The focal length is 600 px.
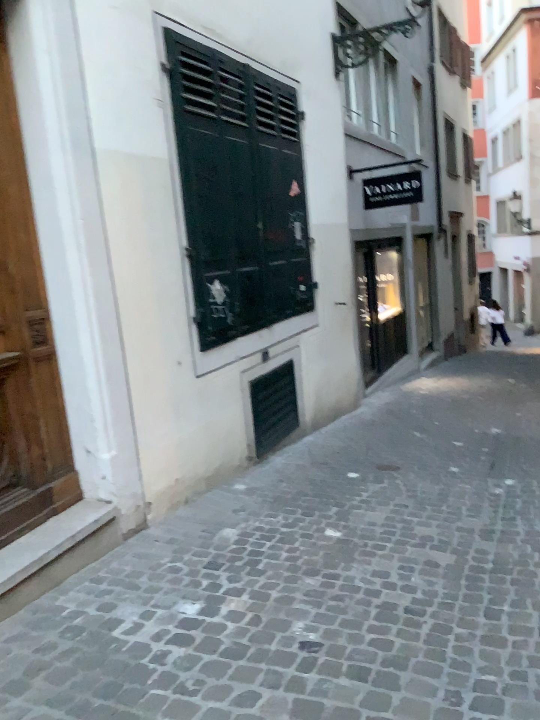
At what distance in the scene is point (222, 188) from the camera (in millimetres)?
4285

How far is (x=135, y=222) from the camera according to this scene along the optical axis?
11.1 ft

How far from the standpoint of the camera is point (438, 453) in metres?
4.80

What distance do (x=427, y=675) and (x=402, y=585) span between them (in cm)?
64

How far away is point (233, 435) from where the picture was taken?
14.5 ft

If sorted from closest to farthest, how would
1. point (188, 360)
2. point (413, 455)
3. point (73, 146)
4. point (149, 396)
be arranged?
point (73, 146)
point (149, 396)
point (188, 360)
point (413, 455)

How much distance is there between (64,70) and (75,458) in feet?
6.44

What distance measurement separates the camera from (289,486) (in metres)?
4.12

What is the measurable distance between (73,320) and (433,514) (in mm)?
2313

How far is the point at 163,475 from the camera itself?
3.63 meters

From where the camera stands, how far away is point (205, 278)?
13.4 ft

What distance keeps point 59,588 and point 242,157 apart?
322 cm

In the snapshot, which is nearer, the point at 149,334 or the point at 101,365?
the point at 101,365

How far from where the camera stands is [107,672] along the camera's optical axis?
2146mm

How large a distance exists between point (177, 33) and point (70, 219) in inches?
63.4

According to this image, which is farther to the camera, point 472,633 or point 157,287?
point 157,287

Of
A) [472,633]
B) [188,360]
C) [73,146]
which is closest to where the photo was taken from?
[472,633]

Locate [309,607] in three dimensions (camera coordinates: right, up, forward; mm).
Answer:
(169, -1063, 2502)

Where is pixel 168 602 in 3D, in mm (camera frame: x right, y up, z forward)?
(-432, -1078, 2596)

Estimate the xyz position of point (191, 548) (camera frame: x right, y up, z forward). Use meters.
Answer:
(-0.40, -1.02, 3.13)

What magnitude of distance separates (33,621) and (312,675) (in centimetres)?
120

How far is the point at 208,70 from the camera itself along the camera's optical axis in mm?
4098
